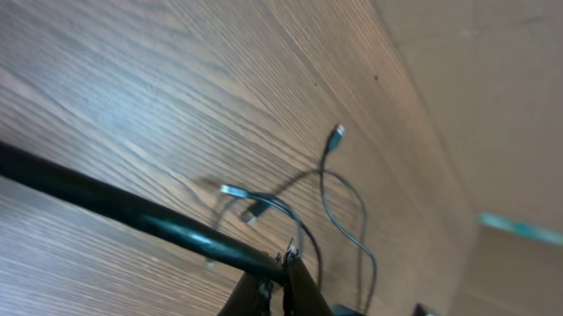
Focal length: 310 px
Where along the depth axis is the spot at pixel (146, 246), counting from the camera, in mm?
300 mm.
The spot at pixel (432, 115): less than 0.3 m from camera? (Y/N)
N.
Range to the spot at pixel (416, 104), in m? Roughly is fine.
0.59 m.
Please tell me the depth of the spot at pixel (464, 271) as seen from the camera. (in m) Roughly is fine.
0.90 m.
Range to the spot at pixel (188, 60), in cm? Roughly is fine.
30 cm.
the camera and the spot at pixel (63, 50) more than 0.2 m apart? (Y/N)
Y.
